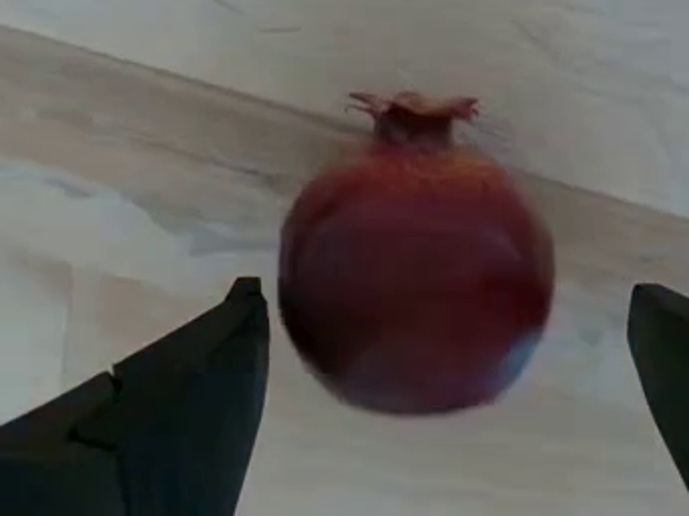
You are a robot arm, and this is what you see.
the dark red round fruit near (x=414, y=241) horizontal offset from tool tip: Left 0.6 cm
range to the dark red round fruit near (x=414, y=241): 9.4 cm
